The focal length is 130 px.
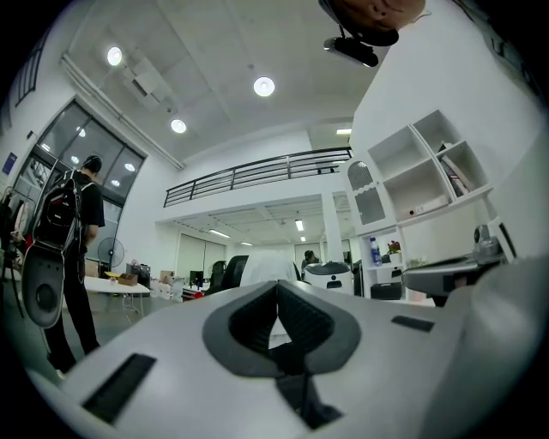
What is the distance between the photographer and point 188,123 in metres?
3.422

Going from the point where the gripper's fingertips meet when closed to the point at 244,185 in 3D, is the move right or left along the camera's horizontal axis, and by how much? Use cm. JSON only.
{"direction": "left", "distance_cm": 87.8}

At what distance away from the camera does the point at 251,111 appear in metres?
3.508

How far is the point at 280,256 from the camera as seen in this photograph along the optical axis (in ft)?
1.979

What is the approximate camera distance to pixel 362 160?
3.075 ft

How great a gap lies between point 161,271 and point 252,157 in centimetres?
500.6

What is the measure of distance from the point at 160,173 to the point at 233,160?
295.9 centimetres

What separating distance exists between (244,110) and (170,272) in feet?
20.638

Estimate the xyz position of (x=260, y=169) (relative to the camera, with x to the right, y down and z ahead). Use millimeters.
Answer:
(-466, -1407, 3472)

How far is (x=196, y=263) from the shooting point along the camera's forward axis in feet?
16.553

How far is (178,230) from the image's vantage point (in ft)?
15.136

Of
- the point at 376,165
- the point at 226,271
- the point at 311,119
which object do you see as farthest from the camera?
the point at 311,119

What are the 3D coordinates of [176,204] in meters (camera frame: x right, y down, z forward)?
(-3.235, -0.490, 3.560)

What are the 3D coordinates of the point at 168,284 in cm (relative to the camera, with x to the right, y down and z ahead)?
(-355.2, 211.9, 327.2)

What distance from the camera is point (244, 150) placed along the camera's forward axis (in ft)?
13.207

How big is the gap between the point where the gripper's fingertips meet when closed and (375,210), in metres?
1.017

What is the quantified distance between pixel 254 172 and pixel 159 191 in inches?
145.38

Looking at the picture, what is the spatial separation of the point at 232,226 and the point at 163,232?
262.6 centimetres

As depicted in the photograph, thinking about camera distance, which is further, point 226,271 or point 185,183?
point 185,183

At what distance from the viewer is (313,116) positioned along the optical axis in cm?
349.1

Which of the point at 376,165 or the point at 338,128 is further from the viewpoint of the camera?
the point at 338,128

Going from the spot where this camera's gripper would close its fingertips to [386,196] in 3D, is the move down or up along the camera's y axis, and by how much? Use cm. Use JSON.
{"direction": "up", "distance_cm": 21.6}

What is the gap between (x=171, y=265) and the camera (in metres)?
3.971

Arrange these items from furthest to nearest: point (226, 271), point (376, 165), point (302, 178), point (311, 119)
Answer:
point (311, 119) > point (302, 178) > point (376, 165) > point (226, 271)

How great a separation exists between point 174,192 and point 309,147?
487.8 centimetres

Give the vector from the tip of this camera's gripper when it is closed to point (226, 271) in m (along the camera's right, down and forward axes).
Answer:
(-0.234, 0.176, 0.423)

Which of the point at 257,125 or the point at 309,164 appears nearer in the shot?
the point at 309,164
